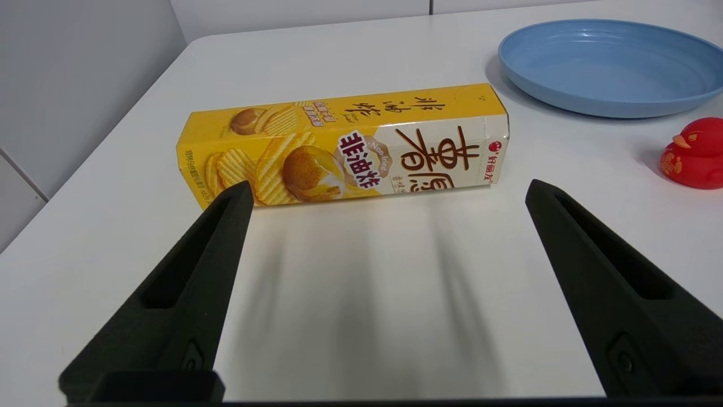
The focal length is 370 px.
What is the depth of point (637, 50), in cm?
39.0
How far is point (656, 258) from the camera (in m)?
0.21
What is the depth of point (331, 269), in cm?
22.2
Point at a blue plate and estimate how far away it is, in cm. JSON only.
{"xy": [608, 68], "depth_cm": 38.2}
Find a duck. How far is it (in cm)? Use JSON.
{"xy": [691, 159], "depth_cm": 23.9}
